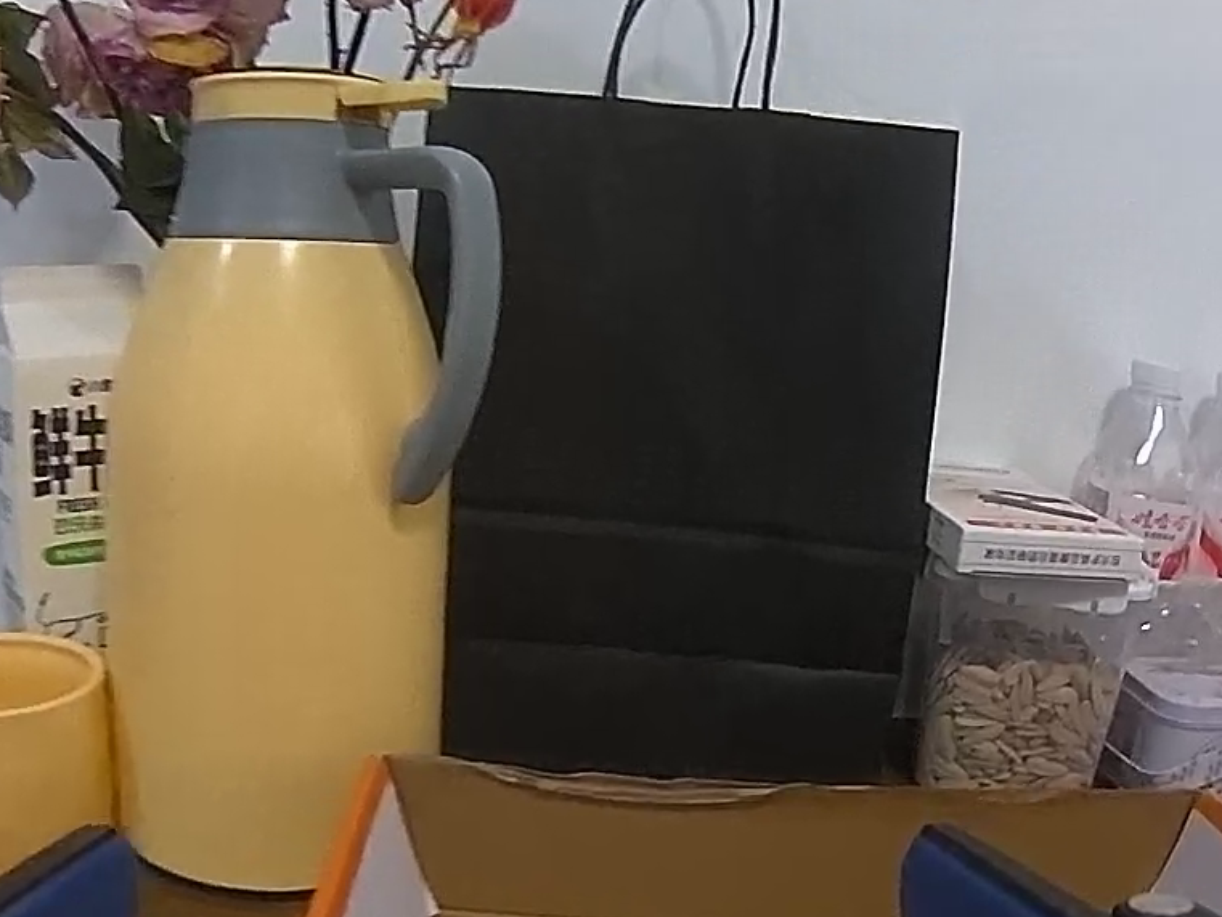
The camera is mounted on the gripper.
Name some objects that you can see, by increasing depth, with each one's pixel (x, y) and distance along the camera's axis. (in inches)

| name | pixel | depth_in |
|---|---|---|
| yellow thermos jug | [288, 427] | 16.3 |
| dried pink rose | [126, 74] | 17.4 |
| clear plastic food jar | [1017, 680] | 21.6 |
| plastic water bottle | [1136, 472] | 24.5 |

